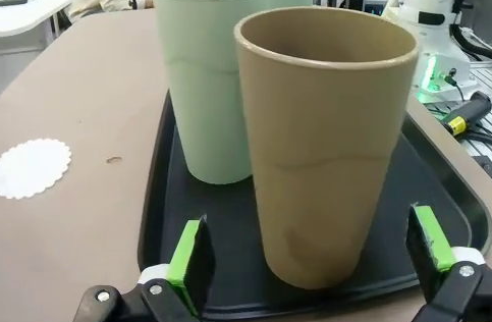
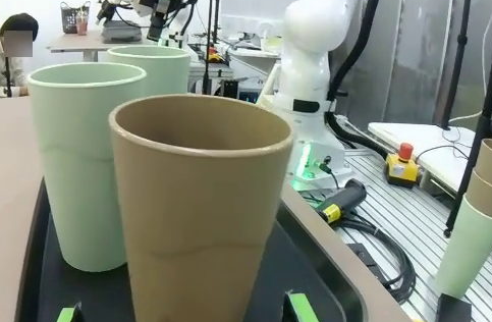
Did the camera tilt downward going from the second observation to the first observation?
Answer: yes
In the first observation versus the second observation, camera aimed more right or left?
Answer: left
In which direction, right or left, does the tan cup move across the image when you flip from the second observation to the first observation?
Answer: right
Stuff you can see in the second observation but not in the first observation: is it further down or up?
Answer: up
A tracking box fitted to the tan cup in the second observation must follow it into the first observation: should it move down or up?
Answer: up
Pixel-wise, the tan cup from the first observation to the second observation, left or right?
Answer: left
